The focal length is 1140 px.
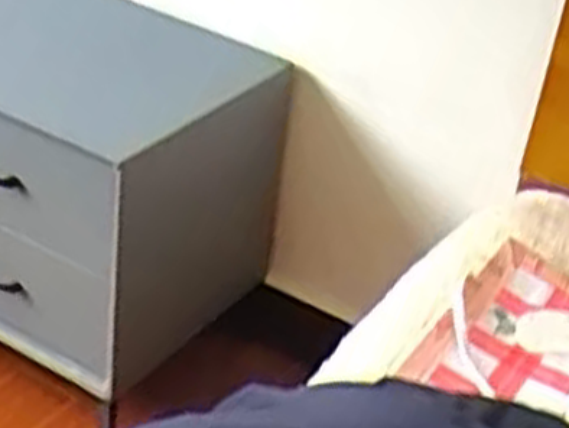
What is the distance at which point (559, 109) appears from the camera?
1222mm

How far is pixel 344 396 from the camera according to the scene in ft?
2.77

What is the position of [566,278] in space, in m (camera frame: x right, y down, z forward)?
(0.273, 0.062, 1.099)

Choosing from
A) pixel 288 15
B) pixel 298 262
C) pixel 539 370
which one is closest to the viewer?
pixel 539 370

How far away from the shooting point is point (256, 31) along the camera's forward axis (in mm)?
1511

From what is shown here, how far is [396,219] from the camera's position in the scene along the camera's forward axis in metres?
1.45

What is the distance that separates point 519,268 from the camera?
105.7cm

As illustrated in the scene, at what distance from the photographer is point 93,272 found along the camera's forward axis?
4.366 ft

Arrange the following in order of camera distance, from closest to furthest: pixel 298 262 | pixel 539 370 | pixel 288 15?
pixel 539 370 → pixel 288 15 → pixel 298 262

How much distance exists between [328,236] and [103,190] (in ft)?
1.23

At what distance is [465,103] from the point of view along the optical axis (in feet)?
4.15

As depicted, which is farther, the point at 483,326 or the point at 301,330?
the point at 301,330

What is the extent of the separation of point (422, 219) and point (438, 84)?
206 mm

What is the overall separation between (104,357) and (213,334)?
35.0 cm

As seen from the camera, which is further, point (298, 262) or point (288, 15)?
point (298, 262)

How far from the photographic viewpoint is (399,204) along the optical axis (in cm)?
143.6

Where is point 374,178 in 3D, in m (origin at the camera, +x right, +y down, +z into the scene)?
(0.116, -0.045, 1.460)

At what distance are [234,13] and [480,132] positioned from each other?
420 mm

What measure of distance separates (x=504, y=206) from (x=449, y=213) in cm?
8.4

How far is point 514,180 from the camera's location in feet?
4.29

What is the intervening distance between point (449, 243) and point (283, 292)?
1.861 ft

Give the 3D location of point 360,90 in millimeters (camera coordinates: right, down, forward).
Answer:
(93, -152, 1403)

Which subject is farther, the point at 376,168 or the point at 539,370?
the point at 376,168
